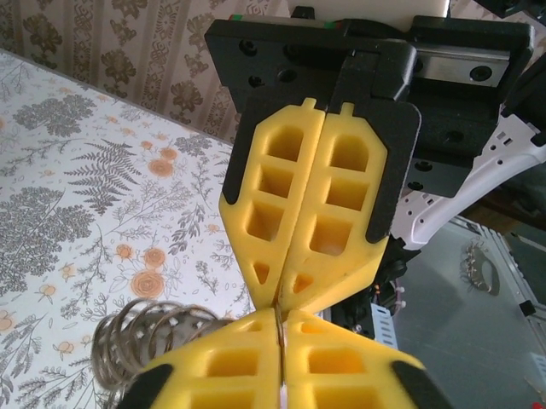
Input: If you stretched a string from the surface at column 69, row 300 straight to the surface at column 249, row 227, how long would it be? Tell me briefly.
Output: roughly 36.4 cm
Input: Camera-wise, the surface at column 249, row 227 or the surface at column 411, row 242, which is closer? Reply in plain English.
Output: The surface at column 249, row 227, by the look of it.
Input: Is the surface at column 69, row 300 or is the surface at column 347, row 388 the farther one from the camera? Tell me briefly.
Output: Farther: the surface at column 69, row 300
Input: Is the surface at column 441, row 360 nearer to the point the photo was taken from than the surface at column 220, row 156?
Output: Yes
